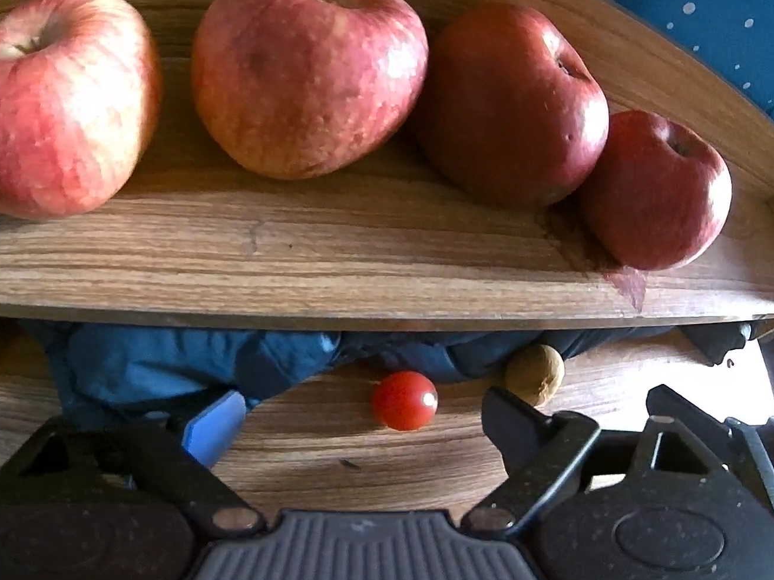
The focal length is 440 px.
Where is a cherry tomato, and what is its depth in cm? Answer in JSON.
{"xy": [405, 400], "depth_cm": 16.2}
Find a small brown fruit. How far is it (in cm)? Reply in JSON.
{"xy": [535, 374], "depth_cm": 17.6}
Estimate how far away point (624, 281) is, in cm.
15.5
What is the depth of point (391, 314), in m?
0.122
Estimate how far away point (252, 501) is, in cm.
14.5
